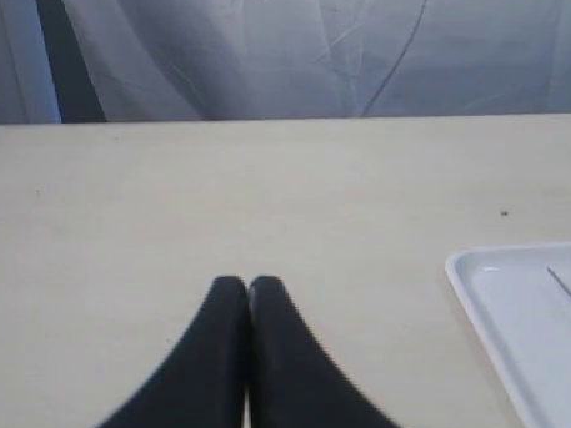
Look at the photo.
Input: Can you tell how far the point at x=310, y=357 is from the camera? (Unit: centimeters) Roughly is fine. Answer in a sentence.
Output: Measured from the camera, the point at x=310, y=357 is 9 cm away.
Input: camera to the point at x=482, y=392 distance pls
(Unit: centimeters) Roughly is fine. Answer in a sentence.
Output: The point at x=482, y=392 sits 37 cm from the camera.
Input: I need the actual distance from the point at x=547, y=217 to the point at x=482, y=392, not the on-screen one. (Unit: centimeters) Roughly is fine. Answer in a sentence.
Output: The real-world distance between the point at x=547, y=217 and the point at x=482, y=392 is approximately 20 cm.
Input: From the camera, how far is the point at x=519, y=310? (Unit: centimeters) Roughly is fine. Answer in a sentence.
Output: Seen from the camera, the point at x=519, y=310 lies at a depth of 42 cm.
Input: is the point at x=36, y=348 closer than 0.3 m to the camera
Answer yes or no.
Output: no
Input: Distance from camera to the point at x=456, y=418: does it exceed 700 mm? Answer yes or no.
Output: no
